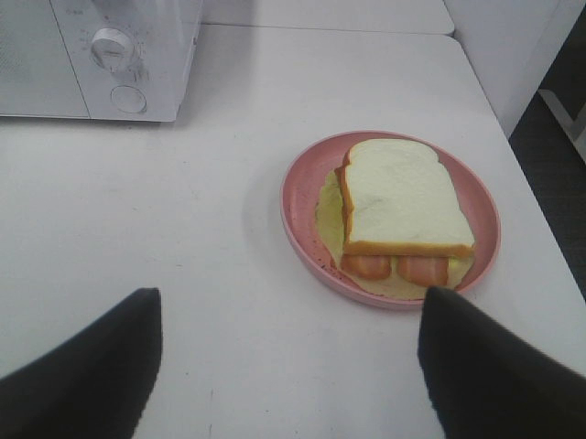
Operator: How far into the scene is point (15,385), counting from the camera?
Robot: 7.3 cm
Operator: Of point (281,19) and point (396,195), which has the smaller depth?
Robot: point (396,195)
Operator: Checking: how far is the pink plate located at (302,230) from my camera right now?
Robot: 43.3 cm
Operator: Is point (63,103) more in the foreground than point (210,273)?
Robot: no
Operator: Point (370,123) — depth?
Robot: 56.2 cm
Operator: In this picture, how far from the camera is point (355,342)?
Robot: 37.5 cm
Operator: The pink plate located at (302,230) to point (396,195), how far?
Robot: 9.3 cm
